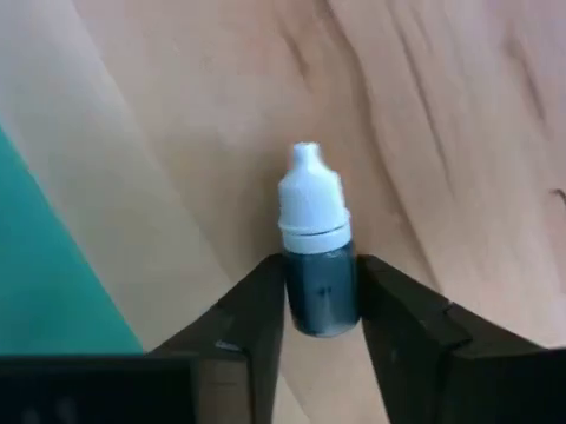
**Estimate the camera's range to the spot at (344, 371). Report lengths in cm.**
Approximately 12.2 centimetres

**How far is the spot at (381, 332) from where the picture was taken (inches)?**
Approximately 3.4 inches

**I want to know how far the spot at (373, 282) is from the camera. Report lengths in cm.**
Approximately 9.0 centimetres

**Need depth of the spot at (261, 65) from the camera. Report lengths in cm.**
Approximately 9.5 centimetres

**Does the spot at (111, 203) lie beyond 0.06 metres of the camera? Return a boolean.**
True

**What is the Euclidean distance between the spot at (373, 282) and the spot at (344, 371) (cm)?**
Approximately 4.7 centimetres

